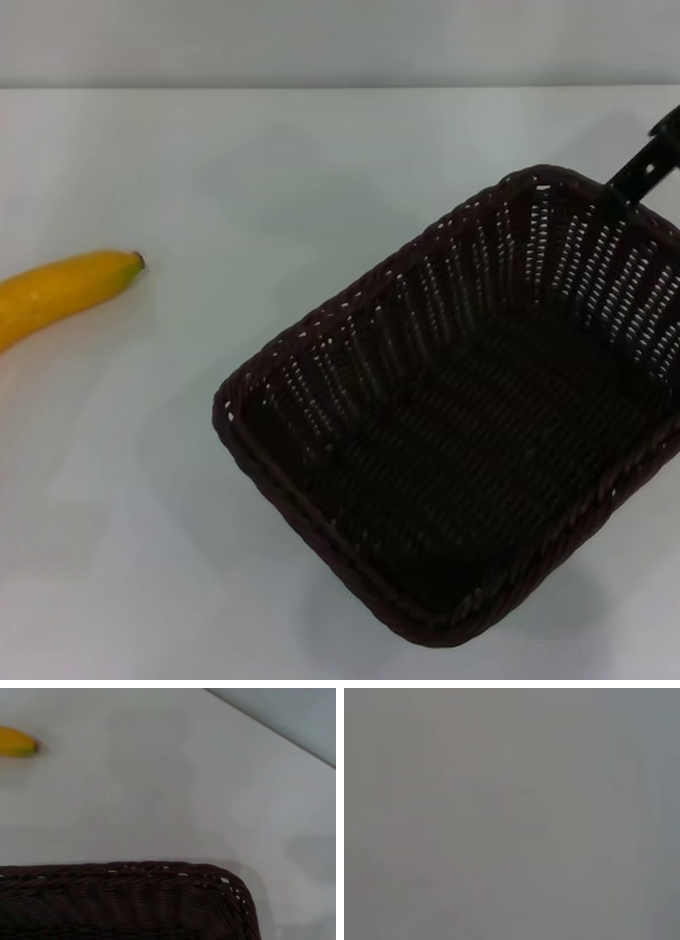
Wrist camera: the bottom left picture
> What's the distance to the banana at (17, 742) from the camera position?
Its depth is about 39.2 centimetres.
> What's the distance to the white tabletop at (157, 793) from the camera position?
Its depth is about 38.2 centimetres.
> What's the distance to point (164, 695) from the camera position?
Its depth is about 44.5 centimetres.
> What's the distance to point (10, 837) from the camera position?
Its depth is about 35.9 centimetres.
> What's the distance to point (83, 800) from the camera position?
Its depth is about 38.0 centimetres.
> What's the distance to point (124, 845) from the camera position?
Its depth is about 35.9 centimetres.
